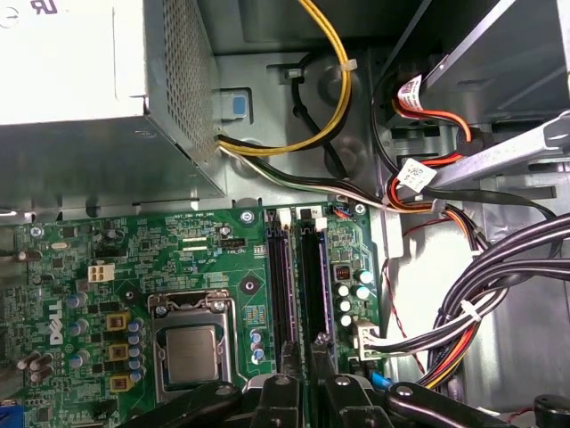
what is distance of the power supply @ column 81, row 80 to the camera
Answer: 3.4 inches
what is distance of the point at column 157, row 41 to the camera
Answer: 3.9 inches
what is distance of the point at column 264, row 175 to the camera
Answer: 8.7 inches
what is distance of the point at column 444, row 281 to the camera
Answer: 9.6 inches
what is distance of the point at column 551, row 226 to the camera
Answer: 6.2 inches
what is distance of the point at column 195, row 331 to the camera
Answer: 8.5 inches
